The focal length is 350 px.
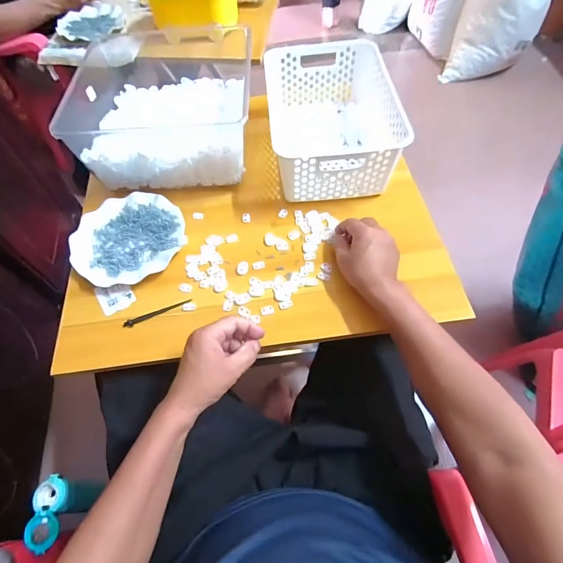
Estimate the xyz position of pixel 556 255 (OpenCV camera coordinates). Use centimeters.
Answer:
(54.9, -5.0, 73.4)

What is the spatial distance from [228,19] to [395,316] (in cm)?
89.0

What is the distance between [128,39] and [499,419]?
1124mm

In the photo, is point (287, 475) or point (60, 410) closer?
point (287, 475)

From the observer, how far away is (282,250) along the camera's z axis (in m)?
0.57

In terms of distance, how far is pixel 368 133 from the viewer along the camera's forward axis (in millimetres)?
700

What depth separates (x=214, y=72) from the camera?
4.462 ft

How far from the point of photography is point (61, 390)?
92.7 cm

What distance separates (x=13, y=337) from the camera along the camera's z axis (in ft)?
2.69

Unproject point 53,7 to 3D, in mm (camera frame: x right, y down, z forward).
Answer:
(-636, -760, 993)

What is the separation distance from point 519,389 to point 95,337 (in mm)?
1003

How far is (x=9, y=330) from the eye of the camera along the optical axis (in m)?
0.81

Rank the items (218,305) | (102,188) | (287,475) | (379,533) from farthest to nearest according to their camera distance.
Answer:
(102,188) > (218,305) > (287,475) > (379,533)

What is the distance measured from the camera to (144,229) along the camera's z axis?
1.938 feet

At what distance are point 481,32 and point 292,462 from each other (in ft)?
6.04

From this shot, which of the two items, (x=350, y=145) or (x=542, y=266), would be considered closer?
(x=350, y=145)

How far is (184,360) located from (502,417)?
12.87 inches

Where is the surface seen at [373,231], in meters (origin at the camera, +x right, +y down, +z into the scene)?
(0.127, -0.068, 0.501)

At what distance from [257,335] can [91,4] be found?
3.882 feet

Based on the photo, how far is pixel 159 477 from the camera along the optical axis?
34.7 cm

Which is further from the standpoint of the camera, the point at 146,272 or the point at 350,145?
the point at 350,145

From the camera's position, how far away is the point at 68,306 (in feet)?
1.72

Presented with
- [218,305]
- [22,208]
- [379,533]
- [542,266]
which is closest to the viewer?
[379,533]
